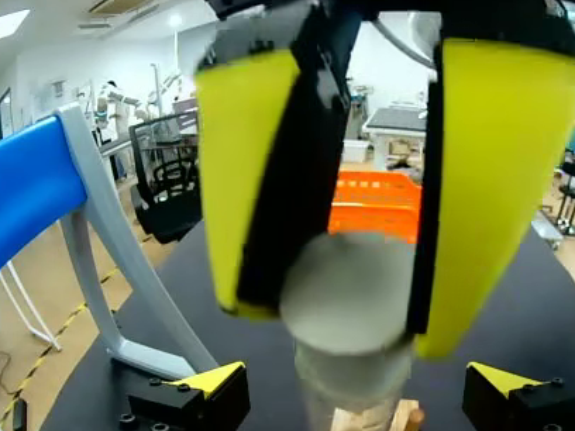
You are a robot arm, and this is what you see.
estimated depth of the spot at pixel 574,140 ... 61.1 in
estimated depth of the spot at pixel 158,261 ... 78.5 in
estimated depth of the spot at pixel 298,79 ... 2.7 in
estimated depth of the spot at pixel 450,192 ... 2.1 in
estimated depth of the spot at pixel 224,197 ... 2.8 in
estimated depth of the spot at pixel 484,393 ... 2.6 in
